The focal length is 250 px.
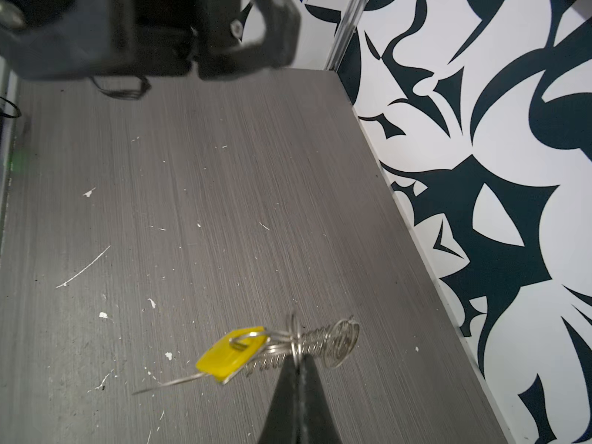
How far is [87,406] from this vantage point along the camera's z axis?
307 millimetres

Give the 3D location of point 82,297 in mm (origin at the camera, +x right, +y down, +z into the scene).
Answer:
(-300, 100, 352)

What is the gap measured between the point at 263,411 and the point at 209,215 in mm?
306

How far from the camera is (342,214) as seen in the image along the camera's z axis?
54.1 cm

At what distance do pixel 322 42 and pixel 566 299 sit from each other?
0.780m

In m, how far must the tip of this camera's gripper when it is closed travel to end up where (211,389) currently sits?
0.328

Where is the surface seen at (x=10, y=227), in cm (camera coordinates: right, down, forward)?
(-41.4, 0.7, 36.4)

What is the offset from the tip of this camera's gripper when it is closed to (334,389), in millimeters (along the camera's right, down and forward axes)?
(61, 198, 298)

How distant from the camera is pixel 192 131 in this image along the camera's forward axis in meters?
0.522

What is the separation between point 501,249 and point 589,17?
31.8 centimetres

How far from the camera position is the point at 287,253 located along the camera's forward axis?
0.466 m

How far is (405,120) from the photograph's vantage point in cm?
58.9

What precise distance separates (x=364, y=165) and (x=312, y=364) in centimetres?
59.1

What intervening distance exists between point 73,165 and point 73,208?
7.9cm

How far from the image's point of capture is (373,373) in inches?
16.45

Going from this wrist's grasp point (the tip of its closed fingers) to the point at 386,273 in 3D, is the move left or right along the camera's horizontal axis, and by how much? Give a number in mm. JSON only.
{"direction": "right", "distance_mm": 188}

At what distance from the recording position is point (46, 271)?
354 mm

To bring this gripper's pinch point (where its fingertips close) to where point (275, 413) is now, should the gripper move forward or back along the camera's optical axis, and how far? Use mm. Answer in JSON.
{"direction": "back", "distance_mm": 27}

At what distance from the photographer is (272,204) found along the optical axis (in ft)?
1.645

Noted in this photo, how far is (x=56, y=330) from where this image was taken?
330 millimetres

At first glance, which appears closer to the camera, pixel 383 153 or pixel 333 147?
pixel 333 147

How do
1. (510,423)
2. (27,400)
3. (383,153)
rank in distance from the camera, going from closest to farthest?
(27,400), (510,423), (383,153)

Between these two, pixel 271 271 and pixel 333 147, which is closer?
pixel 271 271

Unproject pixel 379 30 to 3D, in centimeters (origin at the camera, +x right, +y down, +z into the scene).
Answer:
(20.9, -44.7, 61.9)

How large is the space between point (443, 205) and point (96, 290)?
64.2 cm

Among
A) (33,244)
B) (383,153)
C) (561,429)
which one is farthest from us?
(383,153)
